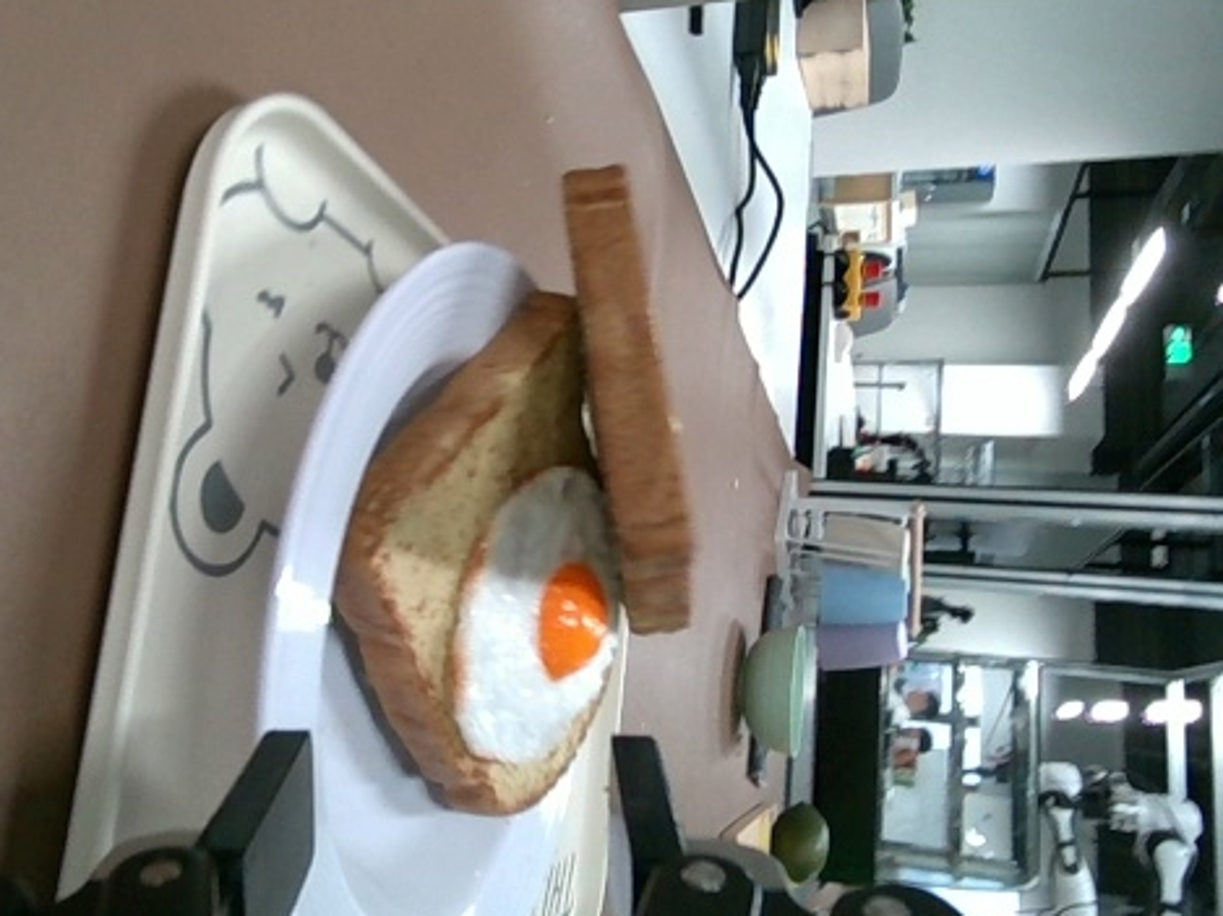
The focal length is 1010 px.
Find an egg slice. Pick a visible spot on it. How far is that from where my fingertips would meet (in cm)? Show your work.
Where the fingertips would meet: pixel (461, 822), depth ~ 16.4 cm
Egg slice: pixel (535, 598), depth ~ 29.6 cm
Ahead = object depth - fingertip depth = 29.6 - 16.4 = 13.2 cm
Right of the fingertips ~ 1.4 cm
Down from the fingertips ~ -1.6 cm
Straight-line distance = sqrt(ahead**2 + right**2 + down**2) = sqrt(13.2**2 + 1.4**2 + (-1.6)**2) = 13.4 cm
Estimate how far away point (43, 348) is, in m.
0.186
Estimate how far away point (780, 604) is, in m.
1.239
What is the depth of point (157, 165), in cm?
21.3
